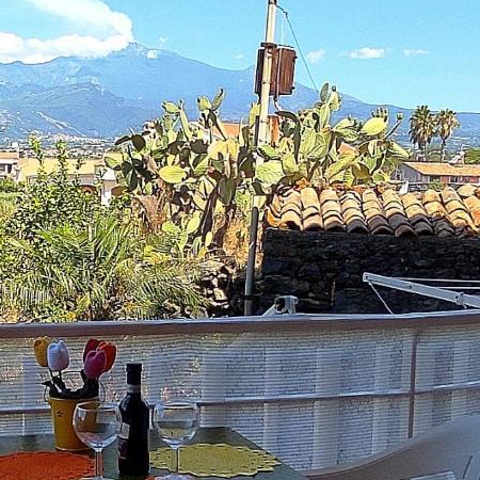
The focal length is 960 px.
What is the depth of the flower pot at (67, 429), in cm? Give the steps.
Edge pixels: (70, 398), (70, 451)
True size ≈ 10.8 cm
Size in the image = 451 - 398 = 53 px
Depth = focal length · true size / size in the image = 960 · 10.8 / 53 = 195.6 cm
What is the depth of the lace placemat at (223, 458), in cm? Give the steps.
Edge pixels: (151, 462), (281, 462)
True size ≈ 25.7 cm
Size in the image = 281 - 151 = 130 px
Depth = focal length · true size / size in the image = 960 · 25.7 / 130 = 189.8 cm
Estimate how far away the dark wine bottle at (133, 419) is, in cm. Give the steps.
Edge pixels: (135, 362), (133, 477)
True size ≈ 21.6 cm
Size in the image = √((135 - 133)² + (477 - 362)²) = 115 px
Depth = focal length · true size / size in the image = 960 · 21.6 / 115 = 180.3 cm
